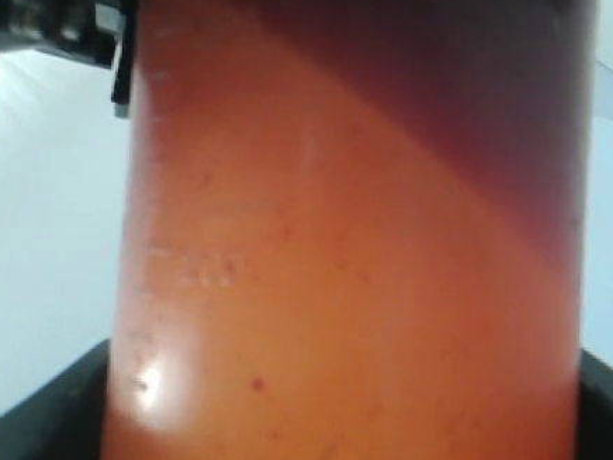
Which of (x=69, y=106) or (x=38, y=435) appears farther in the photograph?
(x=69, y=106)

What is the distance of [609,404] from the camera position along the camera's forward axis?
0.295 ft

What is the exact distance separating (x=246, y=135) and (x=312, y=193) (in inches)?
0.42

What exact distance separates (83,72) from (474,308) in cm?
32.2

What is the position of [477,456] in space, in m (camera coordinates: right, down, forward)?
(0.020, 0.027, 0.083)

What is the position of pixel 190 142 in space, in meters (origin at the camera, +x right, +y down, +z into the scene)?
(-0.014, -0.011, 0.085)

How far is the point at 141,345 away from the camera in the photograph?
3.48 inches

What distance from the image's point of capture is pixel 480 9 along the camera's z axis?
0.081 metres

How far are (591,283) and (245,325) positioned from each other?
445 mm

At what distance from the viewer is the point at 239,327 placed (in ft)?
0.263

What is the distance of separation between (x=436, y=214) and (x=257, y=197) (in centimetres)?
2.1

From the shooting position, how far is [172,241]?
0.085 meters

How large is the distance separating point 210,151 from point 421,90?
0.085 feet

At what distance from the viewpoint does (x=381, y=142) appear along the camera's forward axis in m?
0.079

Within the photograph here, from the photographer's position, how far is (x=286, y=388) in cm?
7.9

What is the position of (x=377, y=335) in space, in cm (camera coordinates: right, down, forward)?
(0.8, 1.2, 7.9)

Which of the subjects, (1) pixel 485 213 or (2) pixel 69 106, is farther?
(2) pixel 69 106

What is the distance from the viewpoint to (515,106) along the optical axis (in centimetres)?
8.4

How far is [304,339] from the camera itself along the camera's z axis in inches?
3.09

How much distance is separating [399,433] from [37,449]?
0.042m
